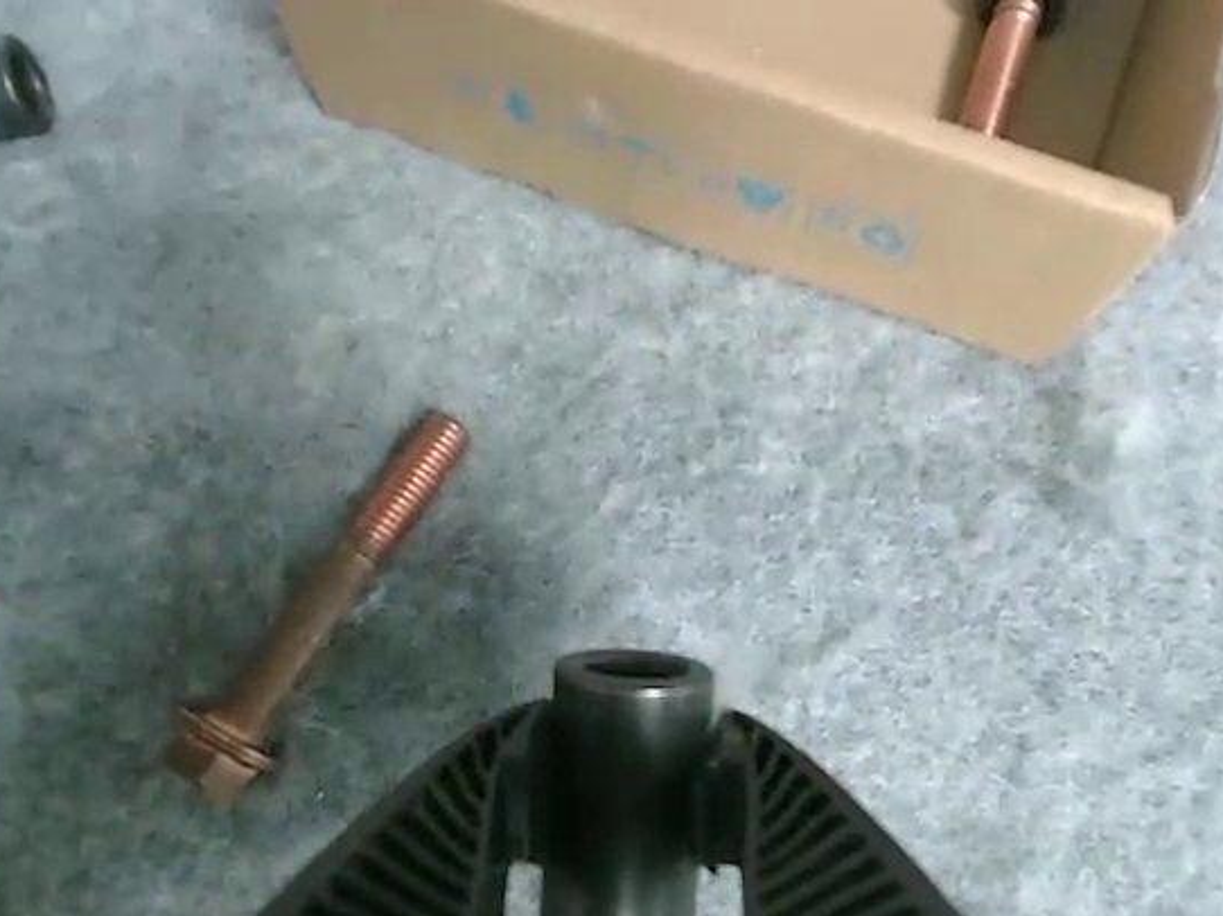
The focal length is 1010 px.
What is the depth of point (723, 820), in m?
0.116
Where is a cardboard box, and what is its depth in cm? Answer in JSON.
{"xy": [723, 159], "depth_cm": 16.9}
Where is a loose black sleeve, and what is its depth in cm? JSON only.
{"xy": [1, 86], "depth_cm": 18.8}
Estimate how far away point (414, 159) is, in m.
0.200
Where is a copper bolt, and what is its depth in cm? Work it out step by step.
Position in the image: (328, 596)
Endpoints: (192, 781), (468, 438)
Span in the image = sqrt((468 - 192)^2 + (781 - 438)^2) = 440 px
Real span ≈ 7.3 cm
Distance = focal length * real span / span in the image = 1010 * 7.3 / 440 = 16.8 cm
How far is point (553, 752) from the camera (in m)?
0.119
